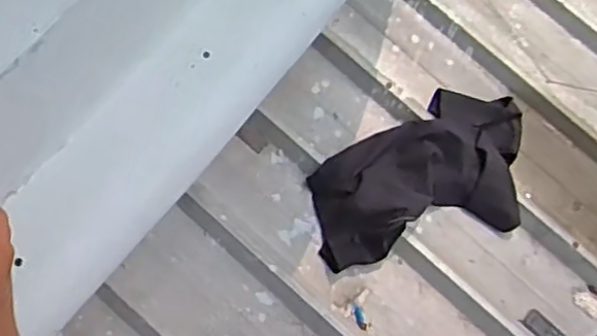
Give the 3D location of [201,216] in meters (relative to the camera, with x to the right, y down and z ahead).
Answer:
(-0.202, 0.102, 1.420)

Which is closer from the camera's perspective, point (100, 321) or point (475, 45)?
point (100, 321)

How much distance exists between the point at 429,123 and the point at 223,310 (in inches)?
23.95

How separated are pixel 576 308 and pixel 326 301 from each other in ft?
1.889

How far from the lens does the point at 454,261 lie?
1543mm

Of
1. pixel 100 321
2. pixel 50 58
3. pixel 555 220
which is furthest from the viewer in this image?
pixel 555 220

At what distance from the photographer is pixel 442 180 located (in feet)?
4.966

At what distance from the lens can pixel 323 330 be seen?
1442 millimetres

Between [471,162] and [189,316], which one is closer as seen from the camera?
[189,316]

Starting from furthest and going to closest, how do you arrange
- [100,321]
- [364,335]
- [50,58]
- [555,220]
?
[555,220] → [364,335] → [100,321] → [50,58]

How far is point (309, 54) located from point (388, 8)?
0.247 m

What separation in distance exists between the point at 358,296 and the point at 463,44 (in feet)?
2.213

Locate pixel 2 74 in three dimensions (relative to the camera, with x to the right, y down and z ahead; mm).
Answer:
(-159, -50, 361)

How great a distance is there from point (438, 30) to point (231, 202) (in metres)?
0.680

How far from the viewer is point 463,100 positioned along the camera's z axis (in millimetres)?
1654

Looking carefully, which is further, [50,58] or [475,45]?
[475,45]

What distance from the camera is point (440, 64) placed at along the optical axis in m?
1.707

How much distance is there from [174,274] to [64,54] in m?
1.016

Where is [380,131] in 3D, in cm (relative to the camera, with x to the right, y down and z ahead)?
(18.6, -8.2, 159.9)

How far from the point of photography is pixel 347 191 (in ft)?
4.941

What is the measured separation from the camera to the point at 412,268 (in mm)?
1499

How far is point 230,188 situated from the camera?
1455mm

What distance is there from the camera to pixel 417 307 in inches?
58.60
